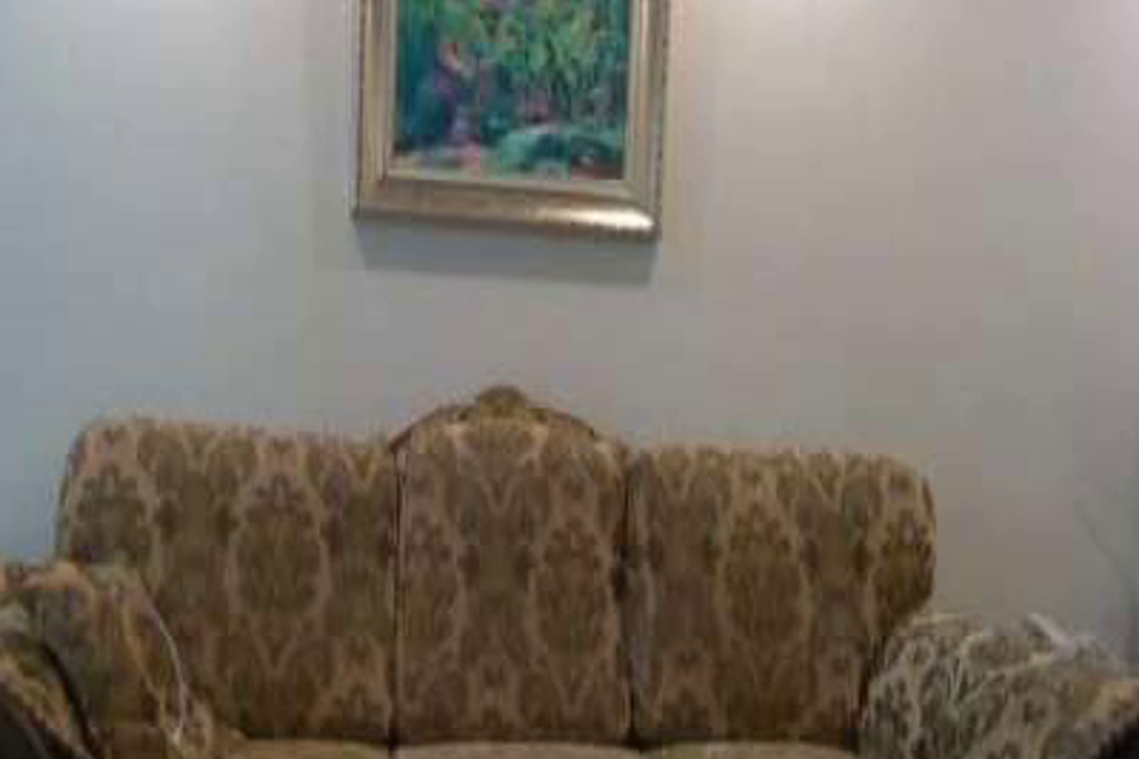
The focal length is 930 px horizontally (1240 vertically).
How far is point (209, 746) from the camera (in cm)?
170.9
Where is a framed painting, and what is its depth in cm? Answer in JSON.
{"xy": [515, 49], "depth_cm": 228.4}
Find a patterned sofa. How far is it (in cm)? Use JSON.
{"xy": [492, 643], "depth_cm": 199.1}
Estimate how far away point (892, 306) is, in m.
2.419
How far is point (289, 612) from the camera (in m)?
1.948
